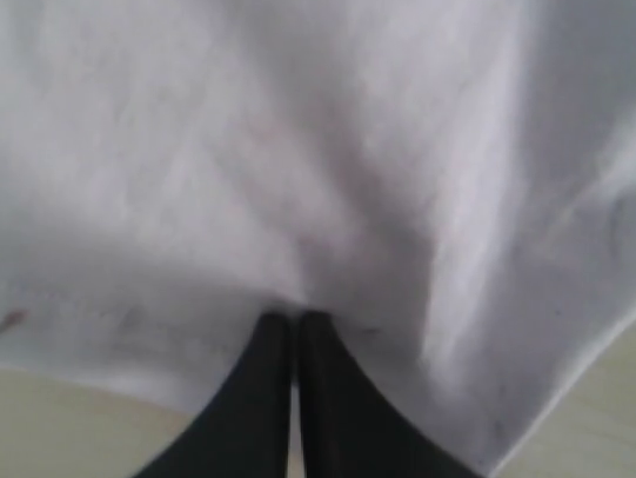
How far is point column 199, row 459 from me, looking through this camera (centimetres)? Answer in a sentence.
In camera coordinates, point column 199, row 459 has a depth of 7.0 centimetres.
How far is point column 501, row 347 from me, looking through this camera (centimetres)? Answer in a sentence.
In camera coordinates, point column 501, row 347 has a depth of 12.2 centimetres.
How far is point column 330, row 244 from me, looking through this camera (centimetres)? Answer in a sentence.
In camera coordinates, point column 330, row 244 has a depth of 11.0 centimetres.
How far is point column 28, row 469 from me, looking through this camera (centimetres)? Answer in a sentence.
In camera coordinates, point column 28, row 469 has a depth of 14.6 centimetres.
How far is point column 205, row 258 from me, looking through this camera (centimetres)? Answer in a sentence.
In camera coordinates, point column 205, row 258 has a depth of 11.1 centimetres.
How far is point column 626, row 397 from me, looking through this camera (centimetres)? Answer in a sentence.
In camera coordinates, point column 626, row 397 has a depth of 13.6 centimetres.
